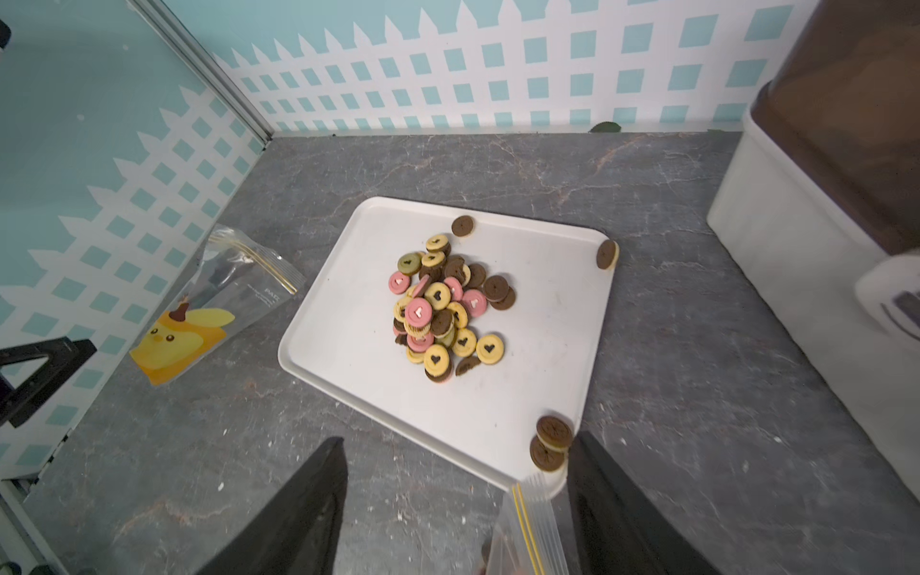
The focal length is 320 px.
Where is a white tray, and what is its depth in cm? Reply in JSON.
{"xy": [471, 418], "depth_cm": 33.4}
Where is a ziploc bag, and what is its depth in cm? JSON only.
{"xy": [244, 280], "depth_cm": 53.4}
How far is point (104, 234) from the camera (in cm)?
56.9
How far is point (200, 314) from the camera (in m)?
0.429
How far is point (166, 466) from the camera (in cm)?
42.4
